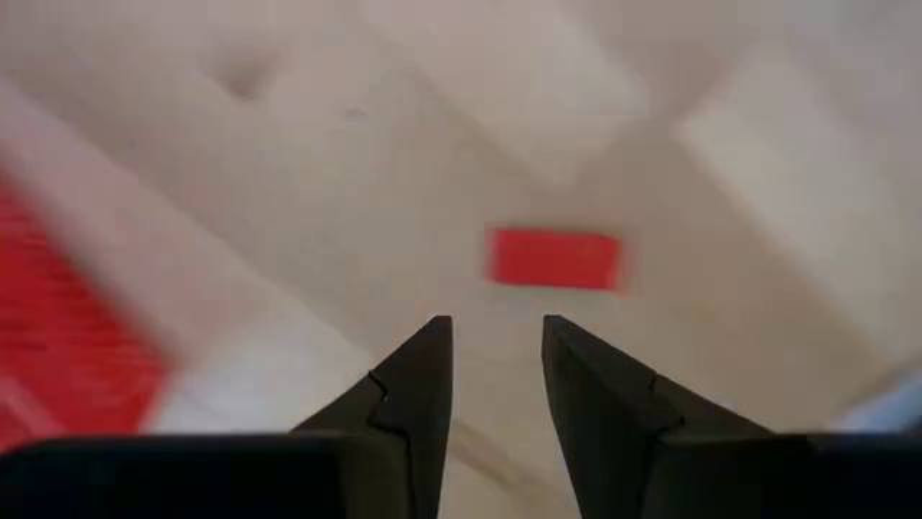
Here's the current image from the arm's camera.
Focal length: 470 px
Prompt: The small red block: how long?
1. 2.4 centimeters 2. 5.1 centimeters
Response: 2. 5.1 centimeters

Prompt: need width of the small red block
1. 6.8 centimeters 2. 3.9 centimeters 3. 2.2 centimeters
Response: 3. 2.2 centimeters

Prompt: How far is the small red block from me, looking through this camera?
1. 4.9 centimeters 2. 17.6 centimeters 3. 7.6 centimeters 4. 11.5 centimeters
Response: 2. 17.6 centimeters

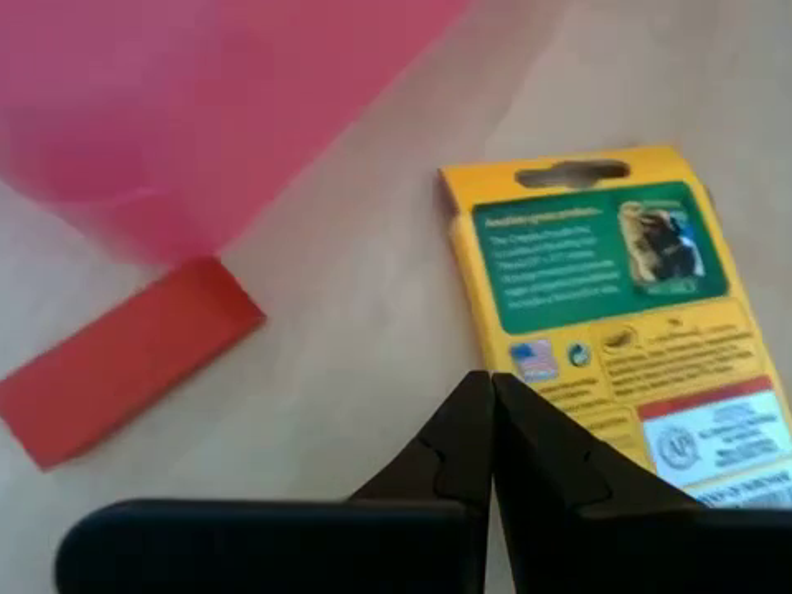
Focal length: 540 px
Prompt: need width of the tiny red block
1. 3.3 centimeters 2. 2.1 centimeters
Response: 2. 2.1 centimeters

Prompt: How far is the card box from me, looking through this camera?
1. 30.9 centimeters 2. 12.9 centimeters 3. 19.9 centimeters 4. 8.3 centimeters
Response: 2. 12.9 centimeters

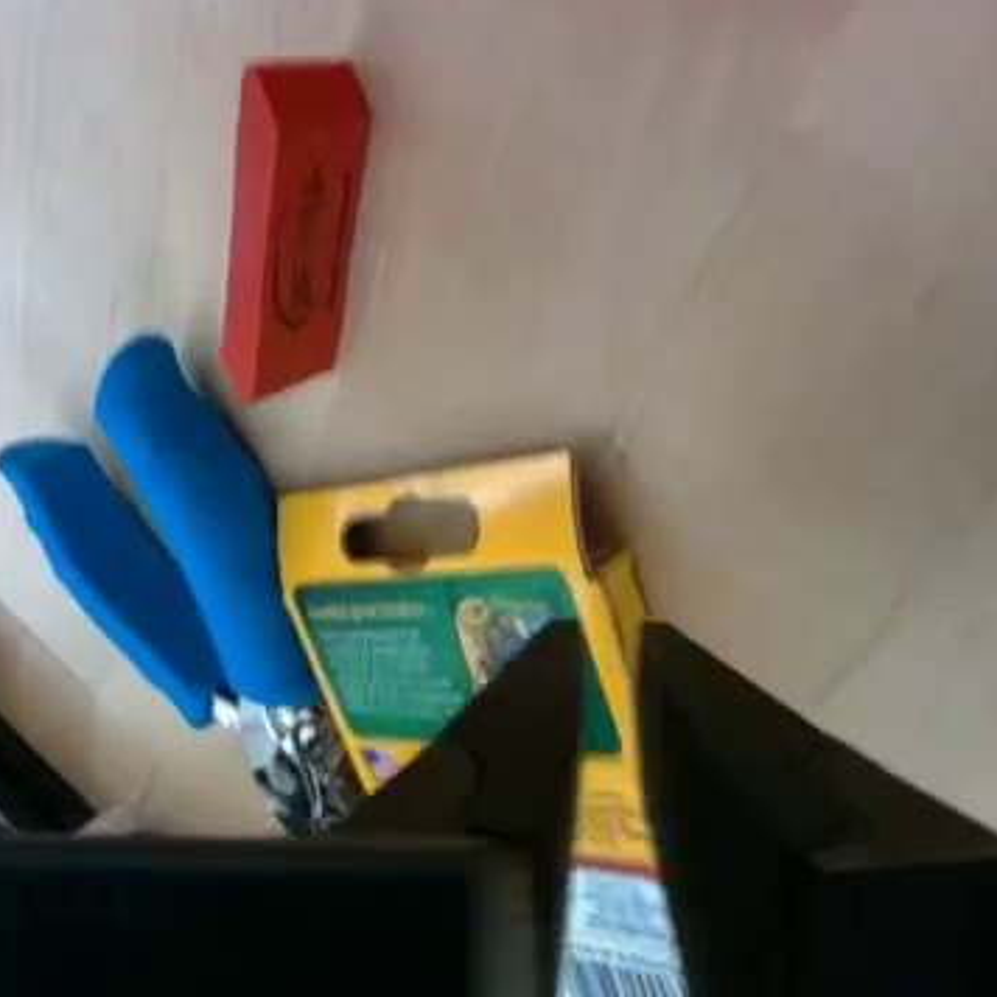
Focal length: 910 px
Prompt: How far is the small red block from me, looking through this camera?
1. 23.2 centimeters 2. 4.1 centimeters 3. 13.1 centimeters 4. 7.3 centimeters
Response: 3. 13.1 centimeters

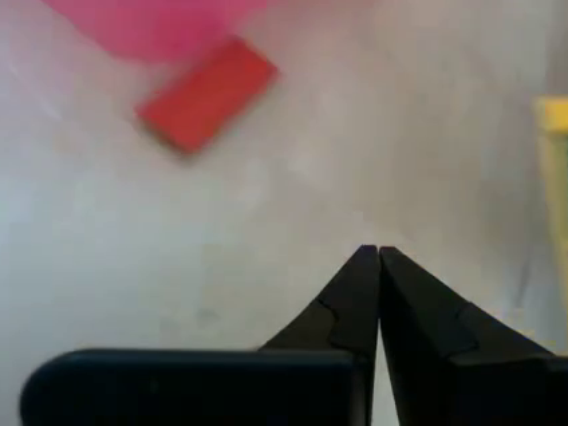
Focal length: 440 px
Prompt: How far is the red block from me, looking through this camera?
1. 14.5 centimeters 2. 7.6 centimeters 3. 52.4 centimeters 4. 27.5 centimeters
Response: 1. 14.5 centimeters

